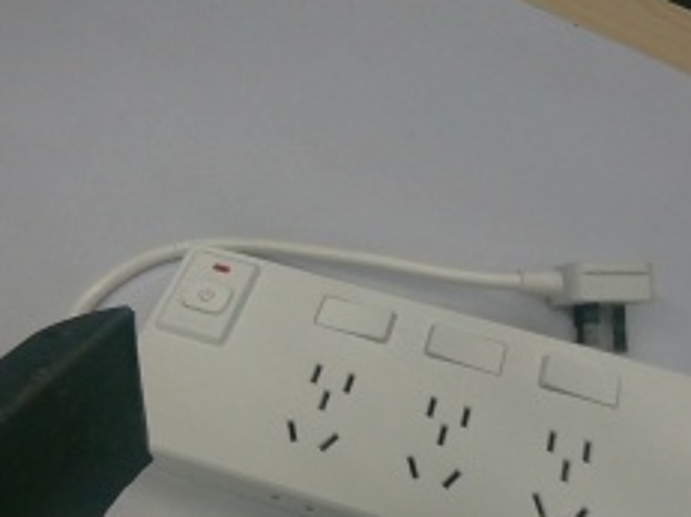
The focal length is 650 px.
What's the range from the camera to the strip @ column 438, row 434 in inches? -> 8.9 in
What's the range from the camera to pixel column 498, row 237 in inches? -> 12.1 in
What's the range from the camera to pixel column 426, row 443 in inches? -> 8.8 in
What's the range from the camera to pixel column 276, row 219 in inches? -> 12.4 in
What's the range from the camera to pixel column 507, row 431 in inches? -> 8.8 in
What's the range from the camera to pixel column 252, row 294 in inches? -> 10.3 in
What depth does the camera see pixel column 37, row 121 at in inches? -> 14.0 in
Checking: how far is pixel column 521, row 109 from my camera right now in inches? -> 14.1 in
